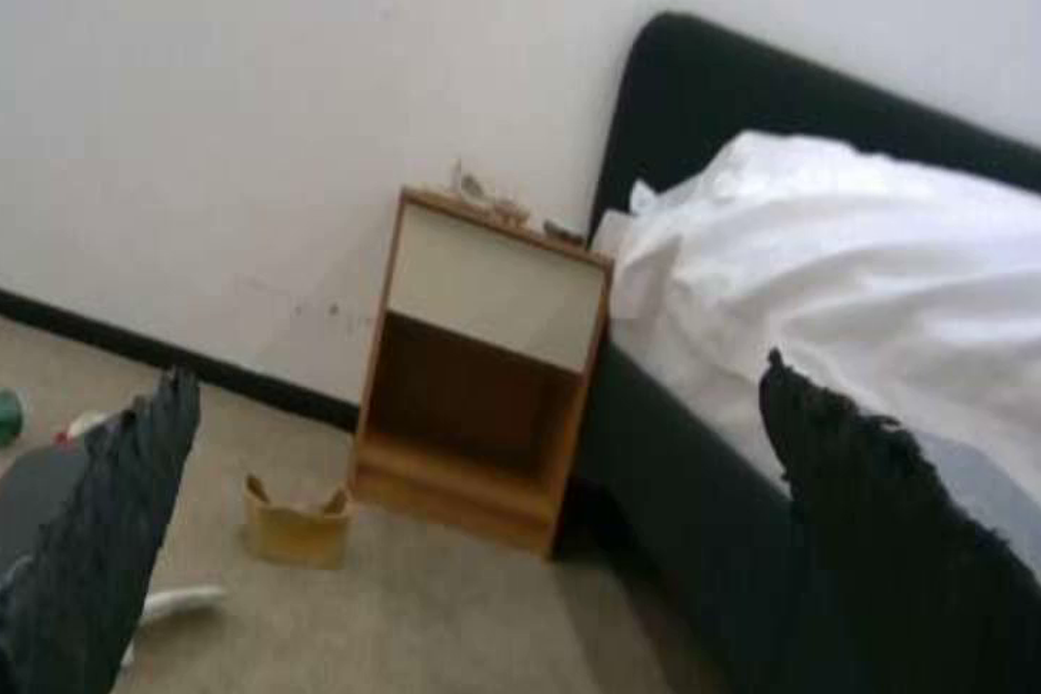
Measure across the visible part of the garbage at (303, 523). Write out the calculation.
Physical span ≈ 15.1 cm
Edges: (245, 516), (347, 529)
Apparent span = sqrt((347 - 245)^2 + (529 - 516)^2) = 103 px
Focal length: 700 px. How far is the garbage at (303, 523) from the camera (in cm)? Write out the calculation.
Distance = focal length * physical span / apparent span = 700 * 15.1 / 103 = 102.6 cm
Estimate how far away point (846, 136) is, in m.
1.45
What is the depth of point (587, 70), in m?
1.47
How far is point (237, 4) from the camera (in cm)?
145.0
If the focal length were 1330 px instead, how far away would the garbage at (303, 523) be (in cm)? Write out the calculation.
Distance = focal length * physical span / apparent span = 1330 * 15.1 / 103 = 195.0 cm
